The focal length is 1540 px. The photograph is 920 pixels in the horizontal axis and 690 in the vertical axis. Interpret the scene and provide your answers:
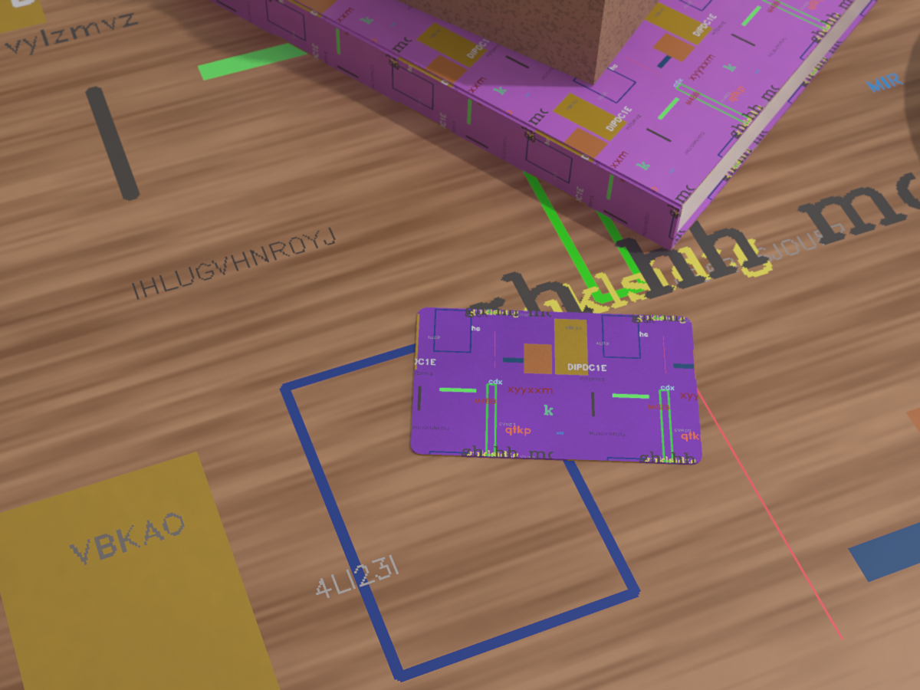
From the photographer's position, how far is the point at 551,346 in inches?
18.74

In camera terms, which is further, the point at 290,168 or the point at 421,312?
the point at 290,168

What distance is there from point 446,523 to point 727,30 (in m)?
0.21

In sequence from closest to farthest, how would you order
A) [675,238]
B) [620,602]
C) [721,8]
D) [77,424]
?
[620,602] → [77,424] → [675,238] → [721,8]

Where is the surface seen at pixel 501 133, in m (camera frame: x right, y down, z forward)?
(0.014, -0.070, 0.513)

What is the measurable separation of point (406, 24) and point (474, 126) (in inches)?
1.74

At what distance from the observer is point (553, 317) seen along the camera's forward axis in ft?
1.58

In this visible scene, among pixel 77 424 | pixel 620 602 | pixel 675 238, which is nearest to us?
pixel 620 602

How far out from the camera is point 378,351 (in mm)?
474

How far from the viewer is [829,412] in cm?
46.6

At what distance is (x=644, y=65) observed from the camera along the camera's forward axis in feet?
1.70

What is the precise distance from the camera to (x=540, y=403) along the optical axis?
0.46 m

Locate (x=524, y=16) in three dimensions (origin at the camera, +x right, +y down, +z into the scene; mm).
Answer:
(21, -108, 506)

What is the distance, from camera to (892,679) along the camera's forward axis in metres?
0.41

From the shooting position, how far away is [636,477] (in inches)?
17.73

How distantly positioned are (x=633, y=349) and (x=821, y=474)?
0.07 meters

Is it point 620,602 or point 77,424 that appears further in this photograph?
point 77,424

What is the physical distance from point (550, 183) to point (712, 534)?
5.43 inches

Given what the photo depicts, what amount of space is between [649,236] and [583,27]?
2.78 inches

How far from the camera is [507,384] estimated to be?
1.533 feet

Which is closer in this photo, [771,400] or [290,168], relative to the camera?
[771,400]

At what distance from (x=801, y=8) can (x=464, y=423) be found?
20.0 cm

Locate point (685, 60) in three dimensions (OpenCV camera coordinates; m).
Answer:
(0.076, -0.096, 0.521)
